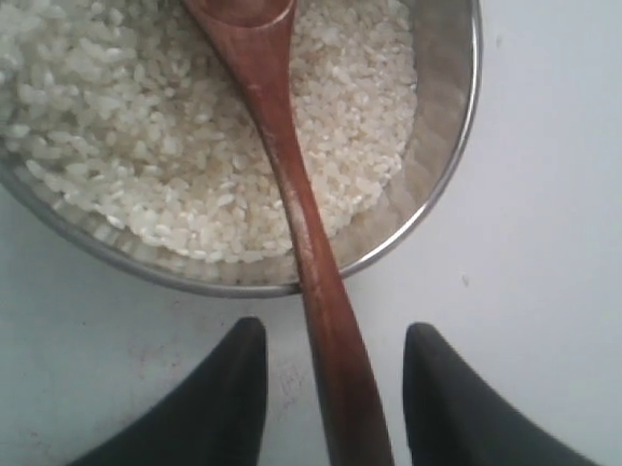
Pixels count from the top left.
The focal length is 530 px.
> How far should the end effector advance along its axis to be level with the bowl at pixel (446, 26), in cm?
The bowl at pixel (446, 26) is 7.4 cm ahead.
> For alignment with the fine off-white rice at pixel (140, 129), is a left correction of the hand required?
yes
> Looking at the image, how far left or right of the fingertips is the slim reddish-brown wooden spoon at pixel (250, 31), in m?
0.023 m left, approximately.
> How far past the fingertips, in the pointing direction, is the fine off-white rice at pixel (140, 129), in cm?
Close to 3.1 cm.
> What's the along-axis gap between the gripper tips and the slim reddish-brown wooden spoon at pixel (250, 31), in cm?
4.4 cm forward.
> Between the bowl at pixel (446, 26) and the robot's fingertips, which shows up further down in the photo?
In the photo, the robot's fingertips appear further down.
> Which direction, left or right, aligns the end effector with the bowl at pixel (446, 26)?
I'm going with right.
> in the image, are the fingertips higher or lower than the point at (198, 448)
The fingertips are higher in the image.
